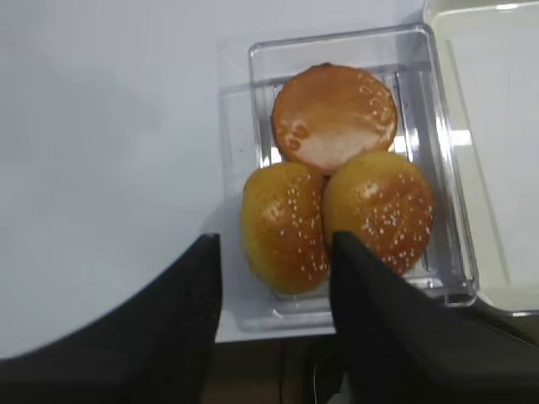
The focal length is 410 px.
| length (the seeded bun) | 8.4 cm |
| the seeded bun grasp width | 5.3 cm |
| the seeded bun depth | 25.1 cm |
